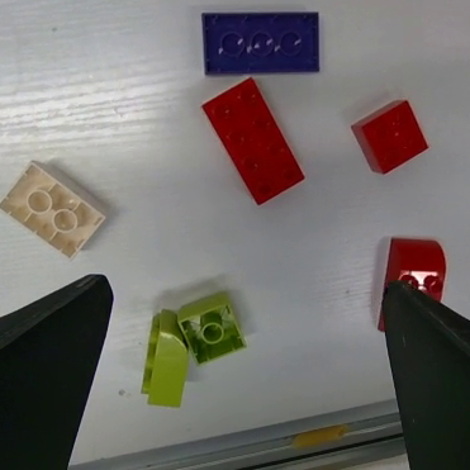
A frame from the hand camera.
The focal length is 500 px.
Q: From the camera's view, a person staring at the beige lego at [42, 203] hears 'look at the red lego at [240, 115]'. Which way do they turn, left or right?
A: Right.
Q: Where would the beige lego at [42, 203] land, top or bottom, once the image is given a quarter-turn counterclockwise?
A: Bottom.
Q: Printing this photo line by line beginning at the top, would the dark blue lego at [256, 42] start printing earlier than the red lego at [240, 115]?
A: Yes.
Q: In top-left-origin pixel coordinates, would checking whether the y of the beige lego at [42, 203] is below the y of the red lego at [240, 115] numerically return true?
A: No.
